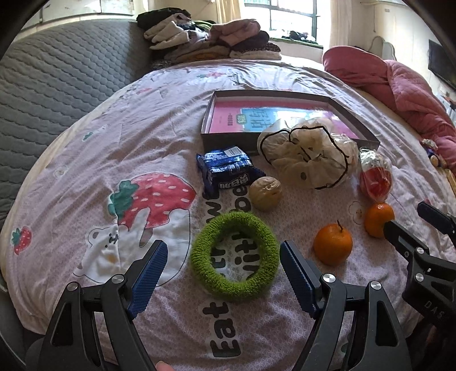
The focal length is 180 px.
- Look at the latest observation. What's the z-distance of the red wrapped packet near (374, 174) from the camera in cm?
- 14.9 cm.
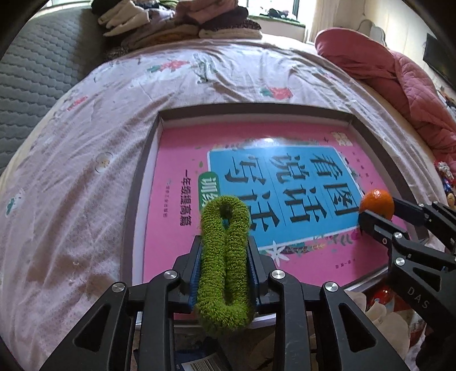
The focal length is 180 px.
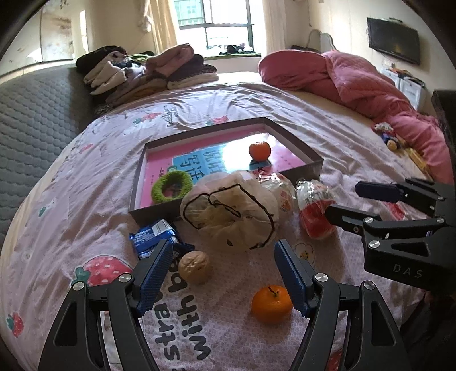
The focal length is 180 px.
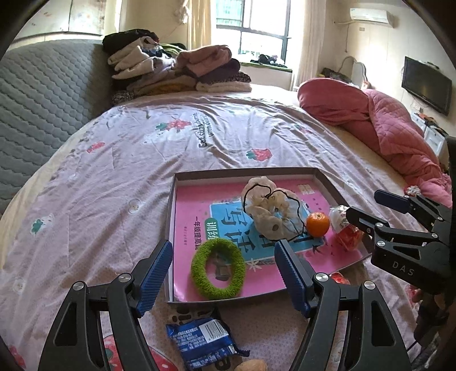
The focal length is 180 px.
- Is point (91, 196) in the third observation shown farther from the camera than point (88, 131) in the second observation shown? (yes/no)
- Yes.
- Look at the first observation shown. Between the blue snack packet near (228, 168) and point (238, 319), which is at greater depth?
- The blue snack packet near (228, 168).
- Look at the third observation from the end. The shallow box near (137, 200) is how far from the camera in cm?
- 13.3 cm.
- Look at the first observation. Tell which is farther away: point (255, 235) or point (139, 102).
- Point (139, 102).
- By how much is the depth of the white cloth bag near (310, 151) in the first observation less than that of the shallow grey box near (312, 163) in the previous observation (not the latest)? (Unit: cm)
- 6.4 cm.
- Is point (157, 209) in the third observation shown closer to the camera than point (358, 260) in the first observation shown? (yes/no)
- No.
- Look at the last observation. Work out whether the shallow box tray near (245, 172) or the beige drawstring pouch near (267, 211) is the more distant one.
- The shallow box tray.
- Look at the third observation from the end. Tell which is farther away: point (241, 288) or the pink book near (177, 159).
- The pink book near (177, 159).
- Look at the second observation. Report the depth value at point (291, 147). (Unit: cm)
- 19.5 cm.
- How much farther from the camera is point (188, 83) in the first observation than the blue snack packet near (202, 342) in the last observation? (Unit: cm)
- 38.3 cm.
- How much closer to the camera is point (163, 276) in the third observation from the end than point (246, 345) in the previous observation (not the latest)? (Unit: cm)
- 4.0 cm.
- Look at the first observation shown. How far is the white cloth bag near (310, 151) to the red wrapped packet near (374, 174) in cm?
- 8.7 cm.
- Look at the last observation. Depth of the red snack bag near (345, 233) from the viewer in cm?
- 20.9 cm.
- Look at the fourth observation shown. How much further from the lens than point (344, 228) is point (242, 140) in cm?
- 26.1 cm.
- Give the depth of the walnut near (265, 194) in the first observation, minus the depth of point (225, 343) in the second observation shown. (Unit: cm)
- 6.9 cm.
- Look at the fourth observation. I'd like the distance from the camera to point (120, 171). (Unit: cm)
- 34.4 cm.
